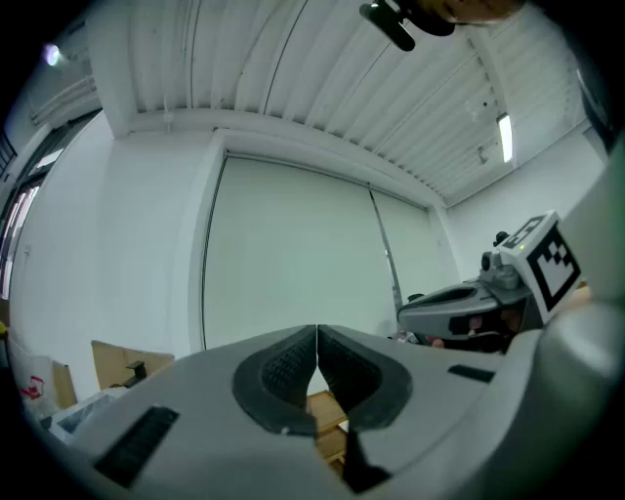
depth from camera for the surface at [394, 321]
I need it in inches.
52.0in.

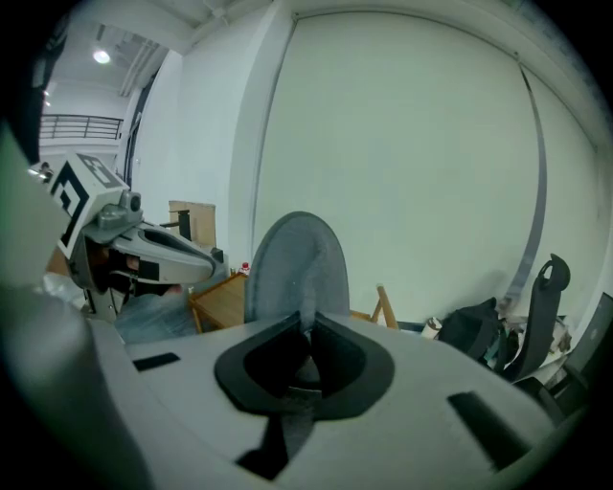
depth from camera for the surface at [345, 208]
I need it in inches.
25.1in.

